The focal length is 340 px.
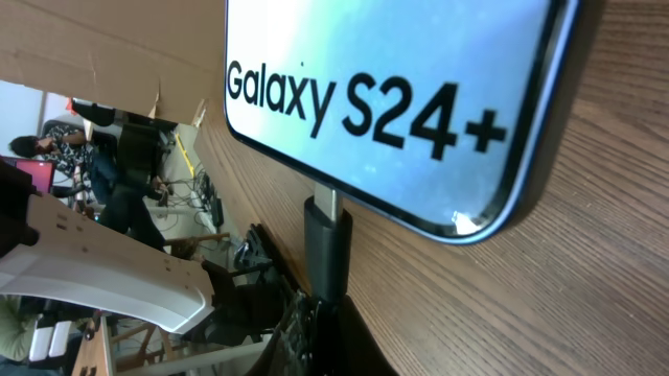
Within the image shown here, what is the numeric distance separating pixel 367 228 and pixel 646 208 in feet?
0.84

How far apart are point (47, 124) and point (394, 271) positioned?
4.21 metres

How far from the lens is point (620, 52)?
255 mm

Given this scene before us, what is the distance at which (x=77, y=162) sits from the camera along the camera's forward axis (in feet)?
10.35

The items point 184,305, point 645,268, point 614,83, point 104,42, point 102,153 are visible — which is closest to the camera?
point 645,268

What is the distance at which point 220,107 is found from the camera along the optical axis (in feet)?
2.58

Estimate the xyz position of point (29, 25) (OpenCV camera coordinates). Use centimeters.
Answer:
(-53.9, -28.7, 60.1)

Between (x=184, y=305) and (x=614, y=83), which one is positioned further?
(x=184, y=305)

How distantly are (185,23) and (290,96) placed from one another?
80.6cm

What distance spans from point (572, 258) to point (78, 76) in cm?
86.1

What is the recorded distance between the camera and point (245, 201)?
65.1 cm

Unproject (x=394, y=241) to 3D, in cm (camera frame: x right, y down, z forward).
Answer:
(7.2, 6.3, 38.7)

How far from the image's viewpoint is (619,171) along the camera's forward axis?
0.25 meters

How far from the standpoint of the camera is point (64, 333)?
1.45 meters

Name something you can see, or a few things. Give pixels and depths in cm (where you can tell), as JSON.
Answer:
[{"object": "charger connector", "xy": [326, 245], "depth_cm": 8.1}, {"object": "screen", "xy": [387, 94]}]

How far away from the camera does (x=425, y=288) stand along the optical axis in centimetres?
35.2

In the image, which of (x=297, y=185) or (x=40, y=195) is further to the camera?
(x=297, y=185)

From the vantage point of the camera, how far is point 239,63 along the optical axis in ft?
0.27
